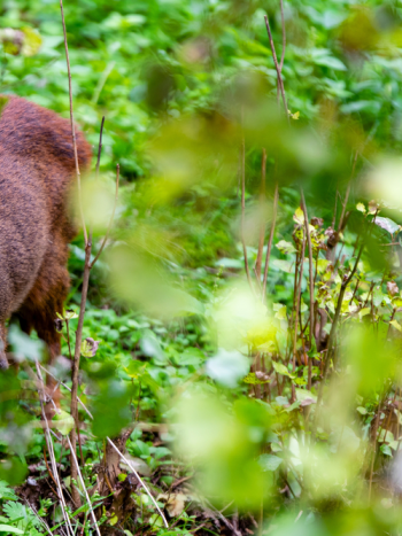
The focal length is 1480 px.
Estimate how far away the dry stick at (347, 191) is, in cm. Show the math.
Endpoints: (356, 150), (339, 232)
Physical size ≈ 28.1 cm
Size in the image = √((356 - 339)² + (232 - 150)²) = 84 px
Distance from the camera = focal length · physical size / size in the image = 1480 · 28.1 / 84 = 495.1 cm
